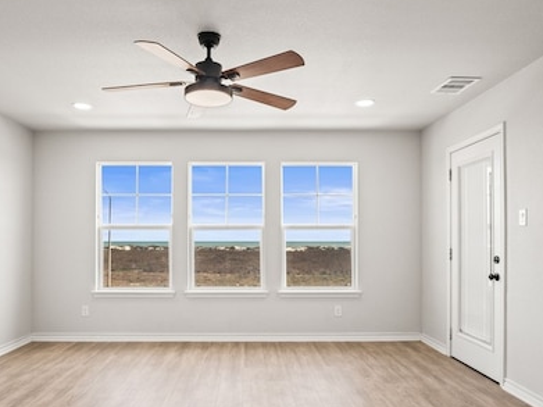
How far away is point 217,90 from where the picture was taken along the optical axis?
282 centimetres

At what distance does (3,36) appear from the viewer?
9.68 ft

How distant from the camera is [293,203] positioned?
18.6ft

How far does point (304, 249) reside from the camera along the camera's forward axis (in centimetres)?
715

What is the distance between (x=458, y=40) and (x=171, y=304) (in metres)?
4.01

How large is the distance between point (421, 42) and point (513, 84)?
44.8 inches

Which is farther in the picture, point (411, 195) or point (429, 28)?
point (411, 195)

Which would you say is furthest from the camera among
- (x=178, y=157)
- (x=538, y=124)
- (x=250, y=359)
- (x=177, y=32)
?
(x=178, y=157)

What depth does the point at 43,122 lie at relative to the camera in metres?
5.09

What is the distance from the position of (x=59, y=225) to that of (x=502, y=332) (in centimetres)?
482

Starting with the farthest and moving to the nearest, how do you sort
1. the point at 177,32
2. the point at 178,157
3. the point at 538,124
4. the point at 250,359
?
1. the point at 178,157
2. the point at 250,359
3. the point at 538,124
4. the point at 177,32

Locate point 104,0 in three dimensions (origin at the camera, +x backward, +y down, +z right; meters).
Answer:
(-2.56, -1.12, -0.93)

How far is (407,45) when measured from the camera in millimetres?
3247

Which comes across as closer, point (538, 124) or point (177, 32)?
point (177, 32)

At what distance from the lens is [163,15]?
8.95ft

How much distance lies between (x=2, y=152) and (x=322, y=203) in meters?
3.65

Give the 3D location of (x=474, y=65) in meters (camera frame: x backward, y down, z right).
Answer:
(-3.65, -1.03, 1.53)

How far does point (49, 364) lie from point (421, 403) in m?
3.40

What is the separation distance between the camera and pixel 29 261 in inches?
208

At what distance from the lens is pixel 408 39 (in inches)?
124

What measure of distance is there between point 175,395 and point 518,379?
2.68 metres

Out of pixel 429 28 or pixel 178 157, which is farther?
pixel 178 157

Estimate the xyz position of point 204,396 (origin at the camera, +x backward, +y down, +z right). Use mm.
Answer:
(-3429, 1499, -520)
